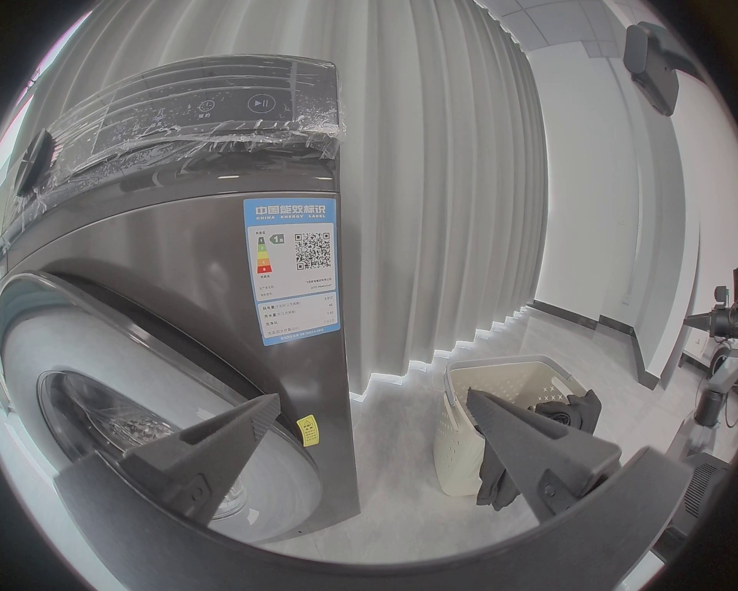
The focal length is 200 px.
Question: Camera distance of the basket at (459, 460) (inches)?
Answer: Approximately 13.8in.

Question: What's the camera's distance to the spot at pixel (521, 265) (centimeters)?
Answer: It's about 133.5cm away.

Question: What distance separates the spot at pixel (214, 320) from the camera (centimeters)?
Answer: Its depth is about 12.3cm.

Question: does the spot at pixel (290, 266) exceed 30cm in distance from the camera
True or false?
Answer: false

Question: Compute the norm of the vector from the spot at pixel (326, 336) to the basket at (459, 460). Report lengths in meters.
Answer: Roughly 0.459m.

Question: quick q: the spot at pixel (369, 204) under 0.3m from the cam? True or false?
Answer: false

